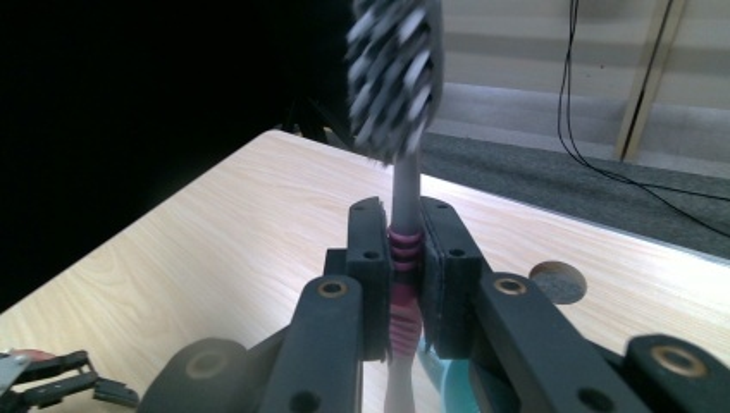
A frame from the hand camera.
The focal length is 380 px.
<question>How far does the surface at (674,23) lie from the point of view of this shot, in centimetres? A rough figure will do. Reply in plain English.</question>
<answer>The surface at (674,23) sits 104 centimetres from the camera.</answer>
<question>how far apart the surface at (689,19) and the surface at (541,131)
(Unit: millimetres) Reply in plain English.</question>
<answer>The straight-line distance between the surface at (689,19) and the surface at (541,131) is 641 millimetres.</answer>
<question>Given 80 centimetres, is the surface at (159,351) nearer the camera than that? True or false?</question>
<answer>true</answer>
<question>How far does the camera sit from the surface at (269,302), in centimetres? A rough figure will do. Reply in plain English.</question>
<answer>The surface at (269,302) sits 41 centimetres from the camera.</answer>
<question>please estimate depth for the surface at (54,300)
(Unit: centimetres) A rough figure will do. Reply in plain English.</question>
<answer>The distance from the camera to the surface at (54,300) is 49 centimetres.</answer>
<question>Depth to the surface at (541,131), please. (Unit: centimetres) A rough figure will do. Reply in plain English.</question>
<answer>The surface at (541,131) lies at roughly 162 centimetres from the camera.</answer>
